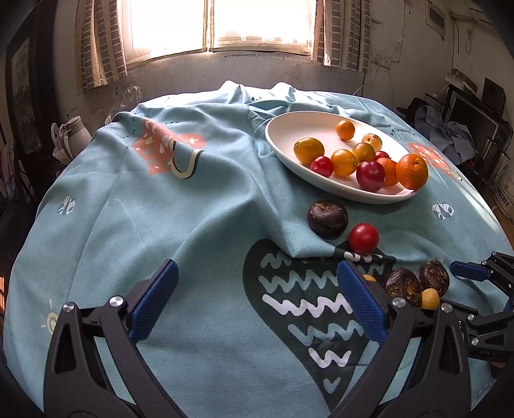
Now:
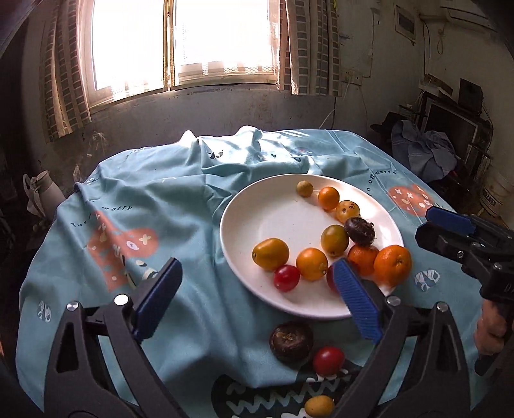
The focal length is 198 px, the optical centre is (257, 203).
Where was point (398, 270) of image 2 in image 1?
[416, 169]
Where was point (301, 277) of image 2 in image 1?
[335, 173]
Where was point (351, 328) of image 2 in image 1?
[379, 223]
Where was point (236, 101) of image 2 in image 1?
[271, 67]
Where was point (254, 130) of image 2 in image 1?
[290, 87]
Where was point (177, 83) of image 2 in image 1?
[215, 45]
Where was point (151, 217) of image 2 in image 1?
[198, 126]
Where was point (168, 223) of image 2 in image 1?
[216, 129]
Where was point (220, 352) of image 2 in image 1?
[266, 202]
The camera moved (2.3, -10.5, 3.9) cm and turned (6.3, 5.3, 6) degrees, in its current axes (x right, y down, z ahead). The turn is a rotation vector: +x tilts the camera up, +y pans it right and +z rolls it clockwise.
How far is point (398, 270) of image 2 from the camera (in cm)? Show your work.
In image 1: (416, 169)
Lens distortion: too large to triangulate
Depth by eye: about 15.3 cm
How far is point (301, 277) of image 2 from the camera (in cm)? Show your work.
In image 1: (335, 173)
Lens distortion: too large to triangulate
Depth by eye: about 21.6 cm
